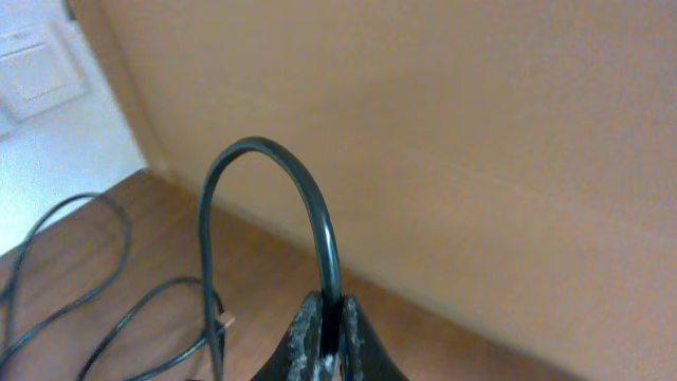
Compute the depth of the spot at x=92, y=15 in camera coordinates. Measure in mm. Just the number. 412
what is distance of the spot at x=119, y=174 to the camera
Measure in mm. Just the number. 533
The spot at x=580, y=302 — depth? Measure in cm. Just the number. 27.7
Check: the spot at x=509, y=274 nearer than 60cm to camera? yep
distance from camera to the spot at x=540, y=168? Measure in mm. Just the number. 235
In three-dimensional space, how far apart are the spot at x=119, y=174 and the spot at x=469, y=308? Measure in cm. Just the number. 53.0
